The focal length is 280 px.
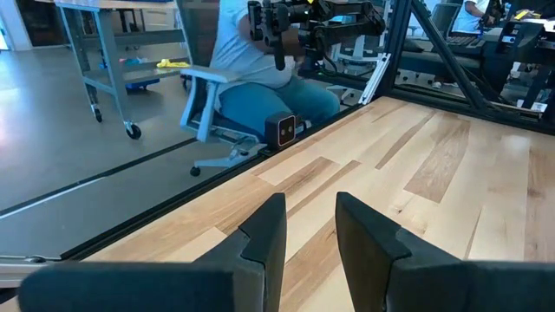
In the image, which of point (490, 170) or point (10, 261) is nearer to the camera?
point (10, 261)

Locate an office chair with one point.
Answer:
(201, 95)

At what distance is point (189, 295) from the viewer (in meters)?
0.035

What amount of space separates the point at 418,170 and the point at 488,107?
1.212 feet

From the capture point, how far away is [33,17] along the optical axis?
3555 mm

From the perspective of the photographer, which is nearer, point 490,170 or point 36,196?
point 490,170

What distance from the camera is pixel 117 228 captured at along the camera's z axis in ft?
0.969

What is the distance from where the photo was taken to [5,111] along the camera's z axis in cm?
240.2

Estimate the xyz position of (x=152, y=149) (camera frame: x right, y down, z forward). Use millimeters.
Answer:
(-918, -57, 1986)

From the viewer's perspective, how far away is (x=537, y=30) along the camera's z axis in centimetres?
43.5

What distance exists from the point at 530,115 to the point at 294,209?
61.3 centimetres

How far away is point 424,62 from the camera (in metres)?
0.998

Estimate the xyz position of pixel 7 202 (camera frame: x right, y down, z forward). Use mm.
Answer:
(-1420, 232, 1440)

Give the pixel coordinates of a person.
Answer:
(231,43)

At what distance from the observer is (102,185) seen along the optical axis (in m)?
1.623

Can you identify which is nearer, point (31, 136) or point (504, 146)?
point (504, 146)

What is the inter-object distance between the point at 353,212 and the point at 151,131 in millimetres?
2403

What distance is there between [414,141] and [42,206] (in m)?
1.787

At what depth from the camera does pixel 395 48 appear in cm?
70.1
